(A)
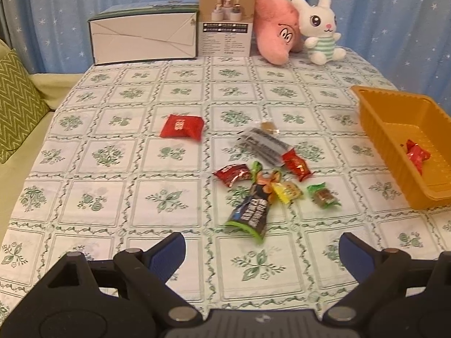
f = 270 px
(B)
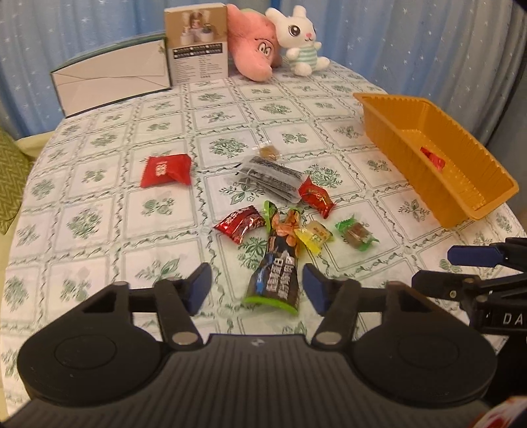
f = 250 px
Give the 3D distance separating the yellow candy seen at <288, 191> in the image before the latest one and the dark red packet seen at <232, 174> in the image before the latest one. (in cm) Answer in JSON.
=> {"estimate_cm": 7.3}
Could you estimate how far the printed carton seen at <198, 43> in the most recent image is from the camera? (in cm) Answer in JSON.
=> {"estimate_cm": 43.4}
